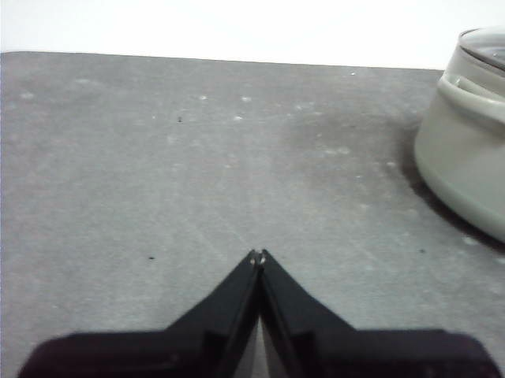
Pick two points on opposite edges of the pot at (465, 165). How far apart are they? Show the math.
Real span ≈ 17.6 cm
Edges: (459, 34), (459, 216)
Apparent span = 216 - 34 = 182 px
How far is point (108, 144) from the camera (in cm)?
40.1
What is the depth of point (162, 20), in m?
0.654
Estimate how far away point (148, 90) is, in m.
0.544
